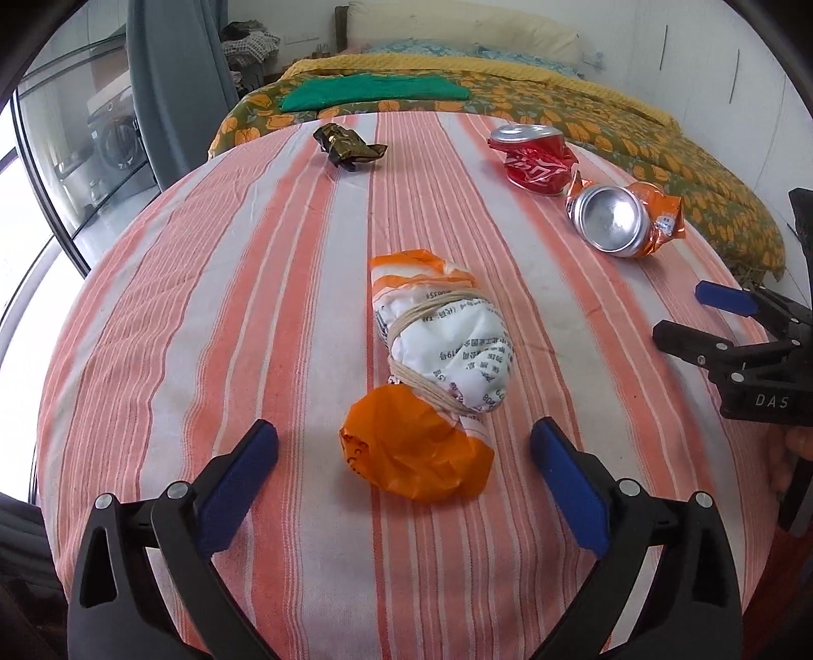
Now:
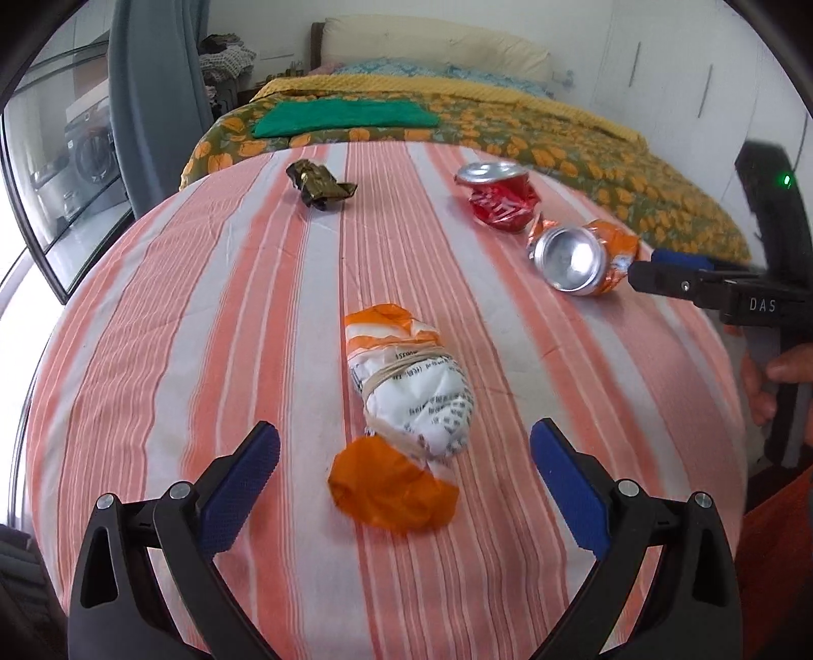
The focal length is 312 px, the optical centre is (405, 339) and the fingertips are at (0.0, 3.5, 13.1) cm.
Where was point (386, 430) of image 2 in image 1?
[413, 378]
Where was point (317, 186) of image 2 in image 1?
[345, 146]
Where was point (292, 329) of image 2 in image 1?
[316, 280]
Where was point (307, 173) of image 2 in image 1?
[335, 136]
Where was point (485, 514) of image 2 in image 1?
[521, 485]
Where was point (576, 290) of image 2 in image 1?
[618, 251]
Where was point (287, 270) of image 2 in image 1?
[312, 225]
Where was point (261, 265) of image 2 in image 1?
[286, 222]
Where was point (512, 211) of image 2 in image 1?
[549, 172]
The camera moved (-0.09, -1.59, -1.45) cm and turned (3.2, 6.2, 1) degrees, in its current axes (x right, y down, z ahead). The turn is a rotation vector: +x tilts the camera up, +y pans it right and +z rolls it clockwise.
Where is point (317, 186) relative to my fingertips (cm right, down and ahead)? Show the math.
Match in image 1: (345, 146)
Lens distortion: too large to triangulate
Depth ≈ 24.1 cm
Right of the camera ≈ -7.7 cm
Down from the camera ≈ -13.4 cm
Offset = (right, down, depth) - fingertips = (-7.7, -13.4, 24.1) - (0.0, 3.5, 13.1) = (-7.7, -16.9, 11.0) cm
Between the fingers? no
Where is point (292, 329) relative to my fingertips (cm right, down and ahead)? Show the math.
Match in image 1: (316, 280)
Lens distortion: small
Corrected for the turn = (316, 280) rotated by (-3.2, -6.2, -1) degrees = (278, 298)
Shift in y = 298 - 329 = -31 px
Pixels from centre = 298 - 339 = -41 px
Depth = (focal length · move down - pixels from centre · move ahead) / shift = (312 · (-1.59) - (-41) · (-1.45)) / (-31) = (-496.08 - 59.45) / (-31) = -555.53 / (-31) = 17.9 cm
Right of the camera ≈ -6.8 cm
Down from the camera ≈ -0.6 cm
Offset = (right, down, depth) - fingertips = (-6.8, -0.6, 17.9) - (0.0, 3.5, 13.1) = (-6.8, -4.1, 4.8) cm
Between the fingers? no
